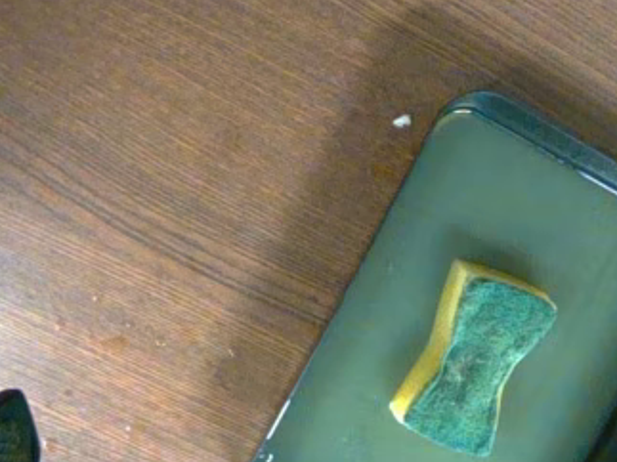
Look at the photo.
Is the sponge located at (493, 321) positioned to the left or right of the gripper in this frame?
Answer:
right
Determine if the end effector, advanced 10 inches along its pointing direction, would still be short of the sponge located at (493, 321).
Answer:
nope
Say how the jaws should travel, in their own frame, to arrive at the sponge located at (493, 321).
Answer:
right by 3.0 inches / down by 5.0 inches / forward by 7.6 inches
